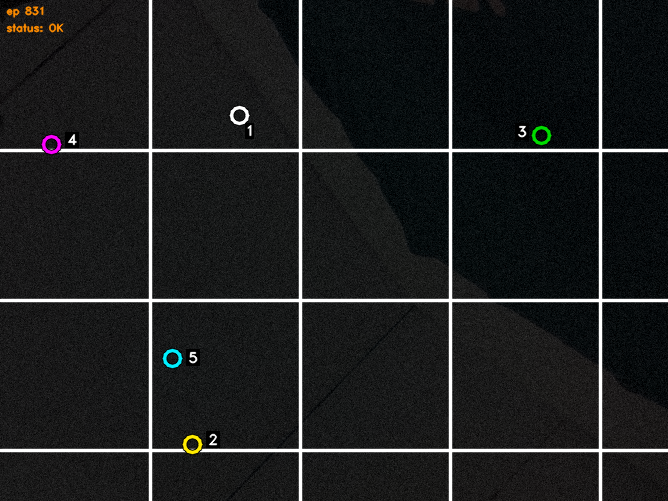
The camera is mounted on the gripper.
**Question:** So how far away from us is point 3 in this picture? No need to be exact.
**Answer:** 40 centimeters

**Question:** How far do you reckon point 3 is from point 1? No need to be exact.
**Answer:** 62 centimeters

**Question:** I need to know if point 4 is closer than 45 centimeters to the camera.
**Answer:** no

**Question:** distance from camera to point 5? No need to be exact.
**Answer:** 102 centimeters

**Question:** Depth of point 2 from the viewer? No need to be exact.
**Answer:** 108 centimeters

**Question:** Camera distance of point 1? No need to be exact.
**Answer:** 94 centimeters

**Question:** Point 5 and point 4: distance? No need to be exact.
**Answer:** 38 centimeters

